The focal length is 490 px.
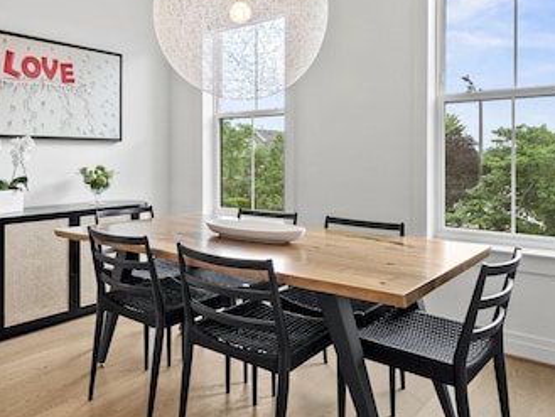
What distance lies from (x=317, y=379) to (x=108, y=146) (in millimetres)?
2579

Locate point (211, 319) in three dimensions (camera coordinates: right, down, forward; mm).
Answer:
(-266, 432, 1976)

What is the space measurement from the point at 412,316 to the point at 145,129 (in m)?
3.10

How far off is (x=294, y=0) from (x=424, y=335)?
4.78 ft

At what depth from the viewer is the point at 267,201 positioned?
13.5ft

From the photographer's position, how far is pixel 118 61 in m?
4.02

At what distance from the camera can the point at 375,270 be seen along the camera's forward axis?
5.70 feet

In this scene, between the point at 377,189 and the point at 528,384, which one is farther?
the point at 377,189

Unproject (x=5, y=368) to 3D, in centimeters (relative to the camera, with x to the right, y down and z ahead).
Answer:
(-148, 86, 266)

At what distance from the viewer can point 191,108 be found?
445 centimetres

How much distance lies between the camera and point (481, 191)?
3149mm

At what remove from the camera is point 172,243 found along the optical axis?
2.11 meters

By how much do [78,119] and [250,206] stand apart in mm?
1592

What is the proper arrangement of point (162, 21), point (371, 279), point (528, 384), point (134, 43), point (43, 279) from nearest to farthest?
point (371, 279)
point (162, 21)
point (528, 384)
point (43, 279)
point (134, 43)

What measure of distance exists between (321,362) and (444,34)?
2.17 meters

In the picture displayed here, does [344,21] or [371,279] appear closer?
[371,279]

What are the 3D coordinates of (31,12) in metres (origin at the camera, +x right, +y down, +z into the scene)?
(-1.83, -1.45, 3.39)

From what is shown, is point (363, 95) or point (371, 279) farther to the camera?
point (363, 95)

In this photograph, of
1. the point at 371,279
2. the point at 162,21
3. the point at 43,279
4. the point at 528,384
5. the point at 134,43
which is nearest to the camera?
the point at 371,279

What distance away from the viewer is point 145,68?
4302 mm

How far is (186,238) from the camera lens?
7.40 feet

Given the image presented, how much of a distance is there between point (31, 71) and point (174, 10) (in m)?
1.85

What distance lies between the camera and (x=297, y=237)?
2.23 metres
